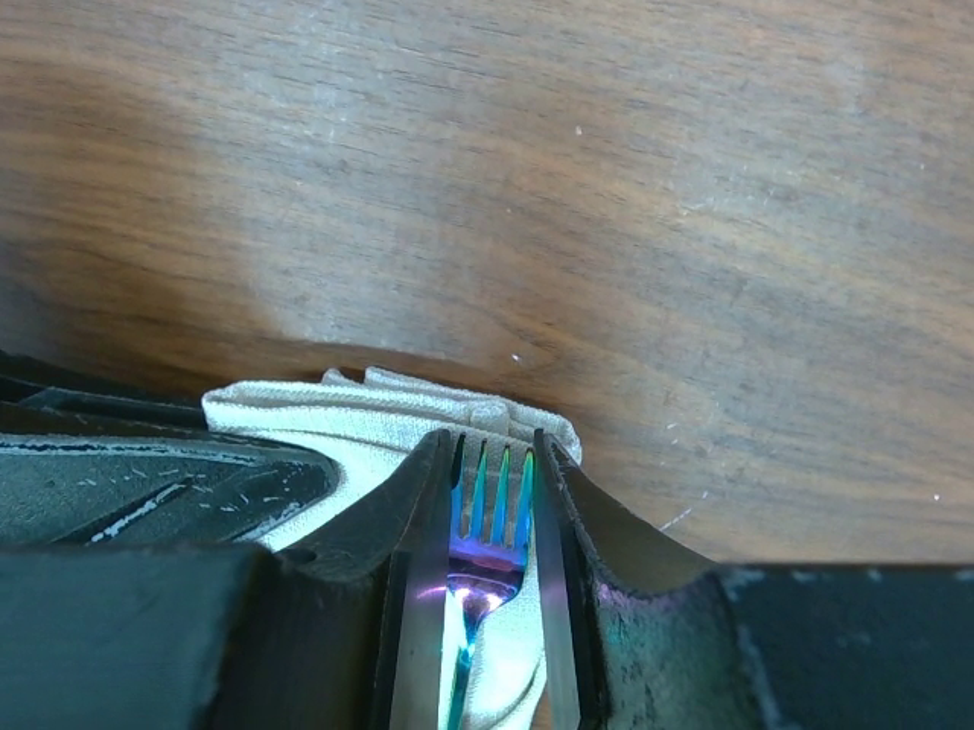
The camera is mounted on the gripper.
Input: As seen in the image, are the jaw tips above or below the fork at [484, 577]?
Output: The jaw tips appear above the fork at [484, 577] in the image.
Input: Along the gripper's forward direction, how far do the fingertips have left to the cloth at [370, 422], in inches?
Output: Close to 0.3in.
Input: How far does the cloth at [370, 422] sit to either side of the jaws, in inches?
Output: About 1.2in left, I think.
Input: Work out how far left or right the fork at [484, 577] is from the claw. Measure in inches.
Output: My estimate is 0.1in left.
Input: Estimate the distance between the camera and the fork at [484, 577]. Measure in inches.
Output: The camera is 6.3in from the fork at [484, 577].
